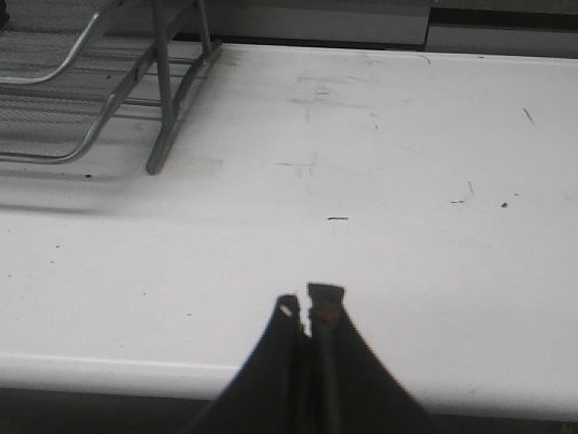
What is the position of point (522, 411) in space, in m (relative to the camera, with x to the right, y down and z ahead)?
(0.119, 0.099, 0.274)

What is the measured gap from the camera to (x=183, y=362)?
0.289 meters

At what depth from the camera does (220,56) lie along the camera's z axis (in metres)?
0.625

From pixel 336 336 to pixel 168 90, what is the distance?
394mm

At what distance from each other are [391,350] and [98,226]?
0.217 m

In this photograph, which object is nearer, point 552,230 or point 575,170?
point 552,230

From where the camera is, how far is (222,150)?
459 mm

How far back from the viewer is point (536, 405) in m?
0.275

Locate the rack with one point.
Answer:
(89, 72)

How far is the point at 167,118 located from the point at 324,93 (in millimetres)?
178

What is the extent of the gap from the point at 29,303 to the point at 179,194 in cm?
13.0

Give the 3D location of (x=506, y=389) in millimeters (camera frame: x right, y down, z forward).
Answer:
(113, 89, 279)

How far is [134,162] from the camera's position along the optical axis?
0.440 metres

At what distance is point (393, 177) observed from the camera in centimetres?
43.1

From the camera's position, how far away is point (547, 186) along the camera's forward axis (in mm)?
425

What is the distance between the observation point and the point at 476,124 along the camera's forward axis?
19.99 inches

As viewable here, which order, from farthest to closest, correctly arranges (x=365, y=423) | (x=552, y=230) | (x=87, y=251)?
(x=552, y=230)
(x=87, y=251)
(x=365, y=423)

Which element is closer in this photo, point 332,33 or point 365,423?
point 365,423
